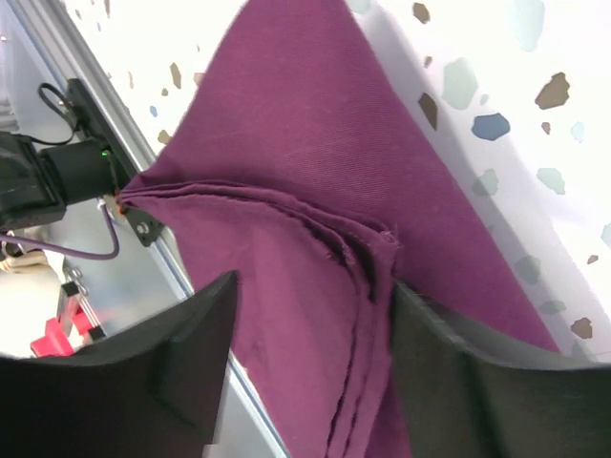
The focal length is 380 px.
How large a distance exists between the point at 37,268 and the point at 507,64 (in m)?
2.187

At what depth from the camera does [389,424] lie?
0.166 m

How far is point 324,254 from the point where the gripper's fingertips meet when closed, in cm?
1.2

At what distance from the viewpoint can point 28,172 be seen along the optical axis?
0.337 m

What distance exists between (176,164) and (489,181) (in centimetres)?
16.6

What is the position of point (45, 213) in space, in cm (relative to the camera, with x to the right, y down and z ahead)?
(-25.6, -2.1, 35.4)

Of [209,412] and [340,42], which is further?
[340,42]

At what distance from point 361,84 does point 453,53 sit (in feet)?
0.178

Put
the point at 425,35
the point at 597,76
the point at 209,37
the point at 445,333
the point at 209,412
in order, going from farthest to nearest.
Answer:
the point at 209,37
the point at 425,35
the point at 597,76
the point at 209,412
the point at 445,333

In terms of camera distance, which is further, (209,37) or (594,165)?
(209,37)

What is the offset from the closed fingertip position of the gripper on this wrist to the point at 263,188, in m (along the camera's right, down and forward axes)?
(-0.021, -0.039, 0.021)

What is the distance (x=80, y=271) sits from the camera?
70.8 cm

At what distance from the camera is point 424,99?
180 mm

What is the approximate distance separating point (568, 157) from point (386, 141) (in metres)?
0.077

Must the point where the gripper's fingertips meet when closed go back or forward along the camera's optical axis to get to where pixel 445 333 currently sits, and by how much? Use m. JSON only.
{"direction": "back", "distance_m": 0.065}

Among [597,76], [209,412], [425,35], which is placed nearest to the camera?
[209,412]

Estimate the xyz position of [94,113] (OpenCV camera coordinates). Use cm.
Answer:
(-23.7, -13.2, 40.1)

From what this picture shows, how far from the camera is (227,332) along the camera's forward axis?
0.432ft

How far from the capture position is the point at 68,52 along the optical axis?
1.339ft

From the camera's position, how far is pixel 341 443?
0.168 meters

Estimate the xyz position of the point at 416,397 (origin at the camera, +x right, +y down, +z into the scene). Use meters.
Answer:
(0.028, 0.045, 0.102)

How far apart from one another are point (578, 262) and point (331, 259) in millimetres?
110

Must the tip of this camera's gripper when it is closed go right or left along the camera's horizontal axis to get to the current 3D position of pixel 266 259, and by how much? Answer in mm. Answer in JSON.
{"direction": "left", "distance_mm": 21}

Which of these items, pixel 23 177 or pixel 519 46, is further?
pixel 23 177

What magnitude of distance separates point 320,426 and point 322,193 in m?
0.113

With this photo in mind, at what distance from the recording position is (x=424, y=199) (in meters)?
0.145

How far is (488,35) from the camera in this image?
6.05 inches
